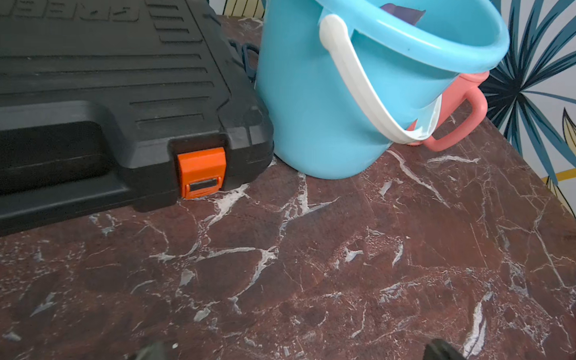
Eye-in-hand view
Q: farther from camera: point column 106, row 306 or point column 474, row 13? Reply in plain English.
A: The more distant is point column 474, row 13.
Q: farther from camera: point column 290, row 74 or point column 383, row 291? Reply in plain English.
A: The more distant is point column 383, row 291.
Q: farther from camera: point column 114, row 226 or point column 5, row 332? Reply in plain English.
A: The more distant is point column 114, row 226.
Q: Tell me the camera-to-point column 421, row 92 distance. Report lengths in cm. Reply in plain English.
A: Maybe 21.1 cm.
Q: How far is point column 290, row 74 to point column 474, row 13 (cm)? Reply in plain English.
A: Just about 18.5 cm.
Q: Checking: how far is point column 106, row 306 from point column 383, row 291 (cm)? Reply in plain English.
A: Around 24.6 cm.
